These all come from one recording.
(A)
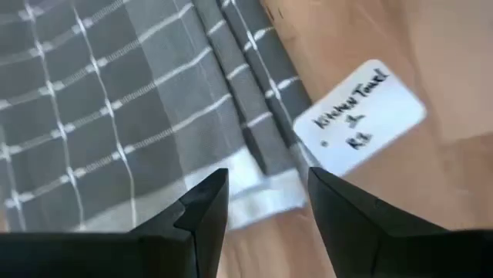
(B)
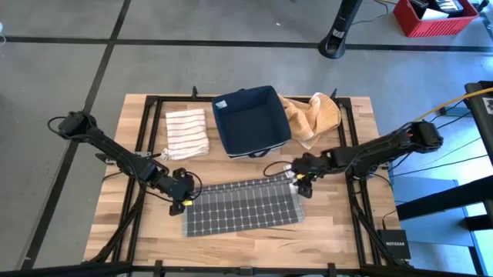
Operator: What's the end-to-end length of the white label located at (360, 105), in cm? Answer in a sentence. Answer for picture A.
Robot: The maximum extent of the white label located at (360, 105) is roughly 6.0 cm.
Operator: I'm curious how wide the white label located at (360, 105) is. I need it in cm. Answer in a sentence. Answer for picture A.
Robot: The estimated width of the white label located at (360, 105) is 4.0 cm.
